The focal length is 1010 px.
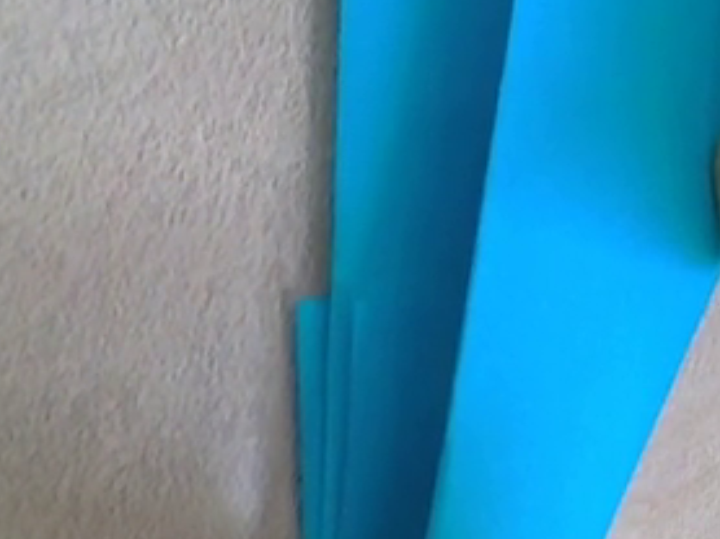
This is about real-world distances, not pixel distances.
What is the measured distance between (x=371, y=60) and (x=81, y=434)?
3.8cm

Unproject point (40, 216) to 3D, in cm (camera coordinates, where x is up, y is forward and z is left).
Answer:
(0.4, 7.4, 2.3)

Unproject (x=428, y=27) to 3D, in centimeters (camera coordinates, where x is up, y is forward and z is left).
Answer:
(2.0, 8.5, -0.6)

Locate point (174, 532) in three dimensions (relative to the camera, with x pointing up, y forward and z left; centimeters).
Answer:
(-2.1, 8.1, 1.5)

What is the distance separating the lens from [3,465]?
0.073 meters

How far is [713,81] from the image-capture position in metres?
0.100

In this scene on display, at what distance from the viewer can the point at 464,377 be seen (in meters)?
0.086

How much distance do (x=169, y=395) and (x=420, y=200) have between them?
26mm

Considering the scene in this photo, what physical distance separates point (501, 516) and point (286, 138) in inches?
1.51

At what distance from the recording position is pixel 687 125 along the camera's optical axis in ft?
0.322

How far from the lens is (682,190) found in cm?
9.8

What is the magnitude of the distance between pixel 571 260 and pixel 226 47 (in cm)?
3.5

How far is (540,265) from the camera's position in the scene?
0.292 feet

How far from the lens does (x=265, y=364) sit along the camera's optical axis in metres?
0.085

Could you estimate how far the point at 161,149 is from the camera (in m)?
0.079

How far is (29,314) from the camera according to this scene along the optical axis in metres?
0.074

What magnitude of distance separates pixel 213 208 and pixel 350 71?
1.6cm

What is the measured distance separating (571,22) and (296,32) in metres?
0.024
